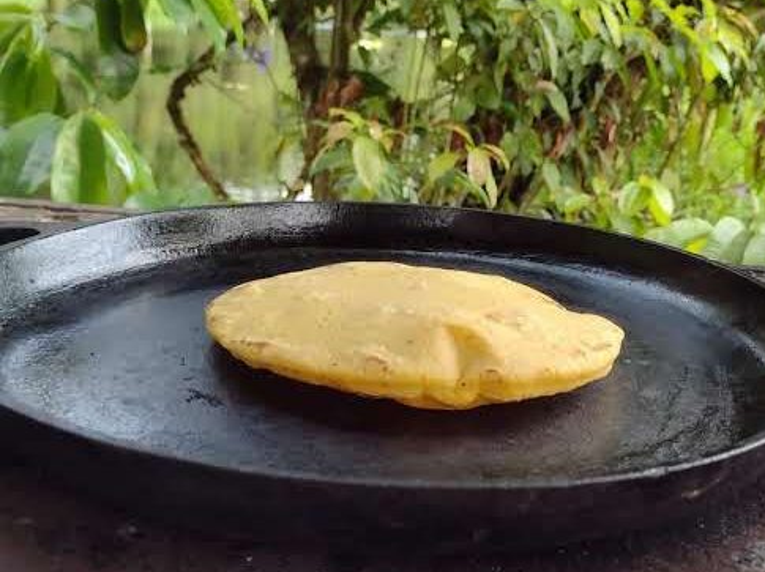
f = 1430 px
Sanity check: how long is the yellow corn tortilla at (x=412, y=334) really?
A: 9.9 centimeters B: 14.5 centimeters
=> B
